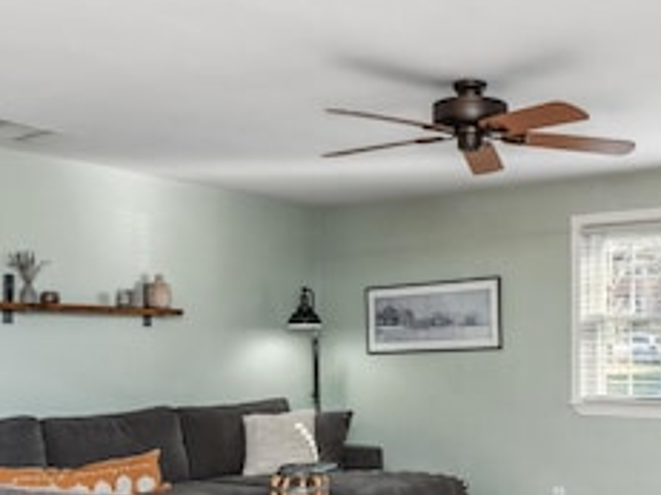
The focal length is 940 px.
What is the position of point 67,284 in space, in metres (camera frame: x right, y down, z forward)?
(-1.37, 0.22, 5.22)

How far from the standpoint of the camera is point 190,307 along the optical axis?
19.1 feet

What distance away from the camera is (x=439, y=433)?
601 centimetres

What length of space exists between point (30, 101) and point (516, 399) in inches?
125

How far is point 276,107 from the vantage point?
4056mm

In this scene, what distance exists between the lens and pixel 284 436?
548cm

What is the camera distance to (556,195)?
5600 millimetres

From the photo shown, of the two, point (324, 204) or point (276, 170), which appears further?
point (324, 204)

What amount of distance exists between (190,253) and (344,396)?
1.54m

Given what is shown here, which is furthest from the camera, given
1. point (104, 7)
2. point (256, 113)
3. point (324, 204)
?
point (324, 204)

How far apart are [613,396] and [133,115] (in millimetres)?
3030

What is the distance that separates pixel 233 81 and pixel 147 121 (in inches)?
31.8

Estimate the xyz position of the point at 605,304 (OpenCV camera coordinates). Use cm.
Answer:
(163, 34, 540)

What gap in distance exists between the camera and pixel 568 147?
3505mm

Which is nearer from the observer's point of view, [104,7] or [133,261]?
[104,7]

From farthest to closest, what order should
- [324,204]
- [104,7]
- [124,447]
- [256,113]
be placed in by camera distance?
[324,204], [124,447], [256,113], [104,7]

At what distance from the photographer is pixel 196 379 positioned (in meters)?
5.82

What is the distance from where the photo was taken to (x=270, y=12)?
300 cm

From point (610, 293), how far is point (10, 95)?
3.31m

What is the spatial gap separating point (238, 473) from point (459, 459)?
1.44m

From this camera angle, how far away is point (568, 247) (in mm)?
5522

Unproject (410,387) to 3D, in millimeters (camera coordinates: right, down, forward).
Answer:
(540, 942, 6193)
